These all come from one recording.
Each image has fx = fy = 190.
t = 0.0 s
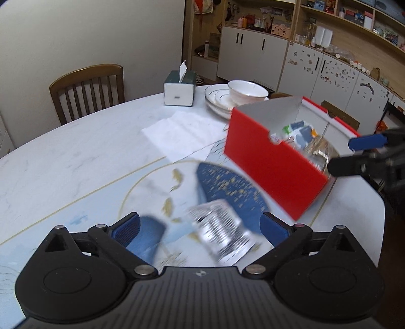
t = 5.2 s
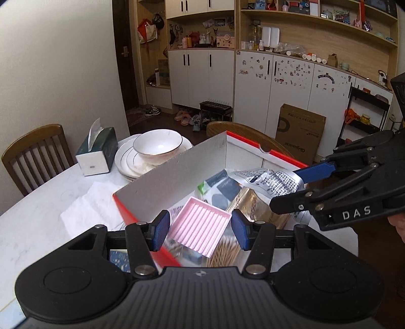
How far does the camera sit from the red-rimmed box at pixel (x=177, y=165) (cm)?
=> 35.0 cm
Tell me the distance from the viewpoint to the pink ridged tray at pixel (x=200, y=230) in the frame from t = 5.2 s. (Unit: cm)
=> 15.4 cm
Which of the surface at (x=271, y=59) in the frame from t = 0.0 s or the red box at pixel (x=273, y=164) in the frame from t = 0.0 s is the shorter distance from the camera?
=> the red box at pixel (x=273, y=164) in the frame from t = 0.0 s
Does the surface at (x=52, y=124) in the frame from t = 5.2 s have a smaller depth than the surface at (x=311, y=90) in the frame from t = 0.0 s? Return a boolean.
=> true
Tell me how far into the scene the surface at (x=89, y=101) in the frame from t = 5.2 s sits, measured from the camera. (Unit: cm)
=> 100.9 cm
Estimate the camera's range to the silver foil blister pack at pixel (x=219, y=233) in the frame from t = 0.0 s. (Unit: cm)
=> 25.1 cm
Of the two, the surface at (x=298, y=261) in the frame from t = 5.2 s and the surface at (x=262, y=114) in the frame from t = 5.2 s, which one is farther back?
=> the surface at (x=262, y=114) in the frame from t = 5.2 s
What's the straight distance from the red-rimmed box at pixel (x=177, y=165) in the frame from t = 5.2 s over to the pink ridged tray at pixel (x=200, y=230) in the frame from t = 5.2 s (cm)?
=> 20.9 cm
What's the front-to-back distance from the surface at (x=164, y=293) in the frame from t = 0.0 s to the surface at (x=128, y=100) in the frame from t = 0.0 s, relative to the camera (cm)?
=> 111.9 cm
